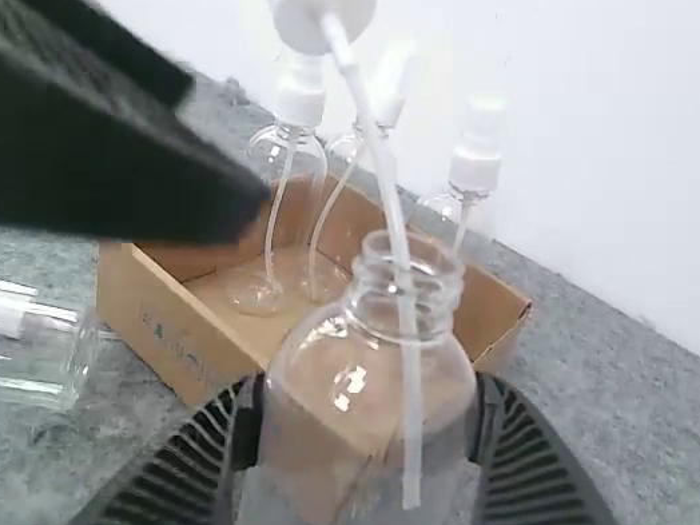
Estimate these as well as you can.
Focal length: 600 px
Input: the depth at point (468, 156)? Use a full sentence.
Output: In camera coordinates, point (468, 156) has a depth of 28 centimetres.
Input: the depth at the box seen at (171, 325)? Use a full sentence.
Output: In camera coordinates, the box seen at (171, 325) has a depth of 25 centimetres.
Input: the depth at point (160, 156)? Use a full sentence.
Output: In camera coordinates, point (160, 156) has a depth of 12 centimetres.
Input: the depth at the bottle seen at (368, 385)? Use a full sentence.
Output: In camera coordinates, the bottle seen at (368, 385) has a depth of 11 centimetres.
